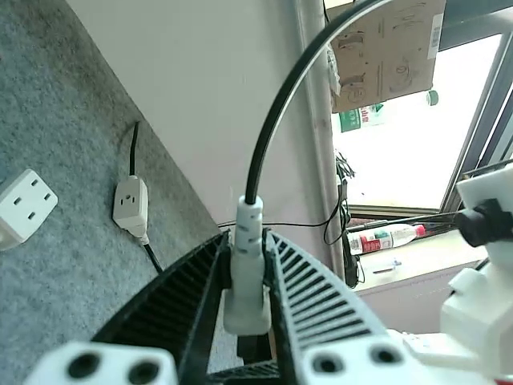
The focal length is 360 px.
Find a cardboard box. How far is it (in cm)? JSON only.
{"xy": [385, 52], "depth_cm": 53.6}
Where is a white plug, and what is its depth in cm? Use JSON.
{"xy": [131, 196], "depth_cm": 35.5}
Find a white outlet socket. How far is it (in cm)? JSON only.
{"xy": [27, 200], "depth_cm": 21.6}
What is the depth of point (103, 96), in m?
0.408
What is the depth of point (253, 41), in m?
0.465
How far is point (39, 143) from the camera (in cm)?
27.8
